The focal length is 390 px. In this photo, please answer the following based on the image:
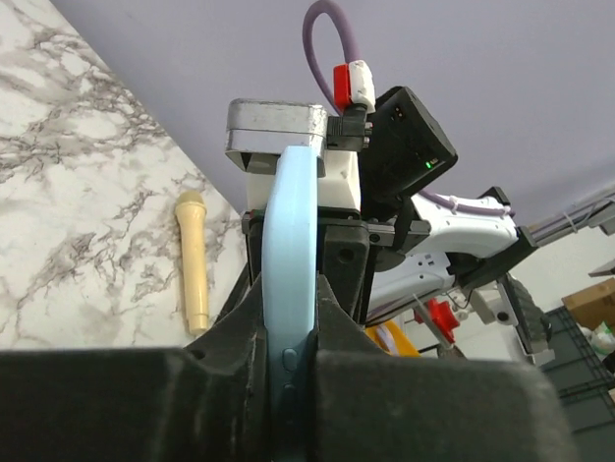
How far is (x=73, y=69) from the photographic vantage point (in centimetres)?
60.8

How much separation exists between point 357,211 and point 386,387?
6.83 inches

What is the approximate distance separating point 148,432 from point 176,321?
1.701ft

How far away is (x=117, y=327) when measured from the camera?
0.45m

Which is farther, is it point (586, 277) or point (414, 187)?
point (586, 277)

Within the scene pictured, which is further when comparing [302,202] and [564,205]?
[564,205]

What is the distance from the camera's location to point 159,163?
26.18 inches

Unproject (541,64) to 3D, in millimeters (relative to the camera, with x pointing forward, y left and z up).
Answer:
(612, -377, 268)

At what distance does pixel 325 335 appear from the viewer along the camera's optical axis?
0.09m

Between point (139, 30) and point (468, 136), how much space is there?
0.62 meters

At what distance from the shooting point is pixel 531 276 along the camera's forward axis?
2535mm

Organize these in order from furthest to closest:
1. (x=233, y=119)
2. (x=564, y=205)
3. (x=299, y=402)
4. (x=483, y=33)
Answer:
1. (x=564, y=205)
2. (x=483, y=33)
3. (x=233, y=119)
4. (x=299, y=402)

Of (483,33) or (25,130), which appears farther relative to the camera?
(483,33)

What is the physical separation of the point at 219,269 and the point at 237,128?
519 millimetres

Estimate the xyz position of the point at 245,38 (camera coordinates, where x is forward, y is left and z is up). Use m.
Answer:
(0.670, 0.108, 0.334)

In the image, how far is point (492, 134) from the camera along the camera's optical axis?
0.68m

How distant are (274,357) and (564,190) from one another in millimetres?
797

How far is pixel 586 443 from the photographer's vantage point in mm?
29

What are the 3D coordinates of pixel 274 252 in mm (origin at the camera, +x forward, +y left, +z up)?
(91, 8, -5)

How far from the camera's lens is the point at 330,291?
0.402 feet

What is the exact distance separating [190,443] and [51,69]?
0.69 m

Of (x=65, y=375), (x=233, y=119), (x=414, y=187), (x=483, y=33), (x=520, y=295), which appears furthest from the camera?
(x=520, y=295)

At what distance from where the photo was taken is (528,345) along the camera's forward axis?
74.2 cm
